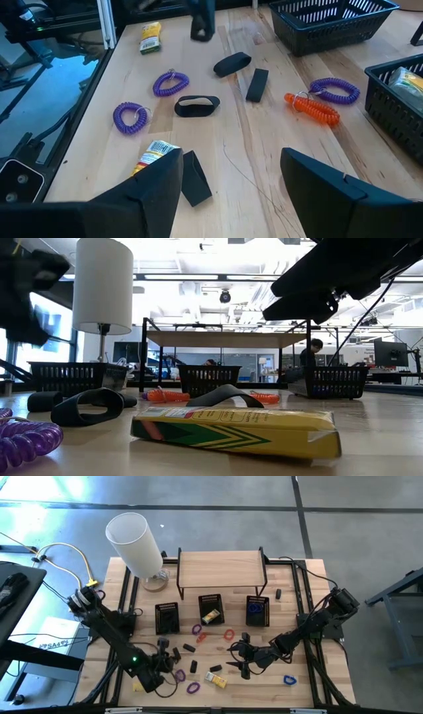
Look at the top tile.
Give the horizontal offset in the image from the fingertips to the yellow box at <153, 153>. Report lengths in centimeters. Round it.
8cm left

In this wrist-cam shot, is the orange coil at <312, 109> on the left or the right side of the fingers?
right

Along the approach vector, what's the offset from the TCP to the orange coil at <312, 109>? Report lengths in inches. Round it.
5in

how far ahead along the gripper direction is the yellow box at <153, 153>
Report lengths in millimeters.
101mm

